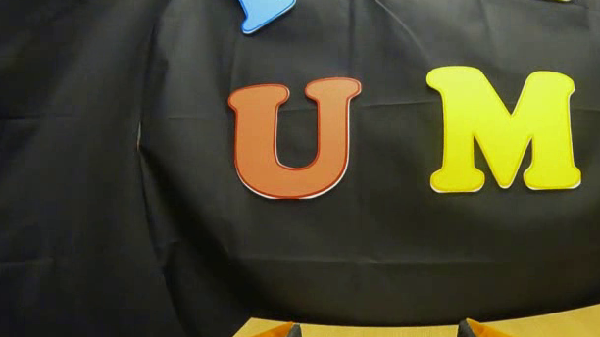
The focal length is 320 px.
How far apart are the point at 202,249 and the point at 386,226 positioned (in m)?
0.437

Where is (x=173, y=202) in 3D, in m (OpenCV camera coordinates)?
(-0.314, 0.083, 0.718)

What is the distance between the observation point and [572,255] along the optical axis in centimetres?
46.0

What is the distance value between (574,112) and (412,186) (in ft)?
1.357

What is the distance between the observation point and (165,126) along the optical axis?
721mm

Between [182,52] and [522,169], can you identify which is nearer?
[522,169]

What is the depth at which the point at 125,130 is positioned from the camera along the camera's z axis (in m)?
0.701

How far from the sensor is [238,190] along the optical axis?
685 mm

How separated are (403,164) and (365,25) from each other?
373 mm

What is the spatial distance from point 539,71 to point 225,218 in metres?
0.784

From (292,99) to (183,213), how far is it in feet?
1.267

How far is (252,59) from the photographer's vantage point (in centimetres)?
71.1

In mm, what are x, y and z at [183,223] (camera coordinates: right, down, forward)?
(-288, 141, 717)

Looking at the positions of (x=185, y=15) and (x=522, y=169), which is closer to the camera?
(x=522, y=169)

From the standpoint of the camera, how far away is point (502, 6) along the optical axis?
54.0 centimetres

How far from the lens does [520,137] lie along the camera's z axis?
50.2cm

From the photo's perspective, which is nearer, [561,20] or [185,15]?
[561,20]

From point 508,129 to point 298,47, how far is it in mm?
501

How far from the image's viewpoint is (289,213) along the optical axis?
648 mm

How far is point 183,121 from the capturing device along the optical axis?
0.718 m

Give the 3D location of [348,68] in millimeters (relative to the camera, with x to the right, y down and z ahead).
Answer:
(94, -248, 642)
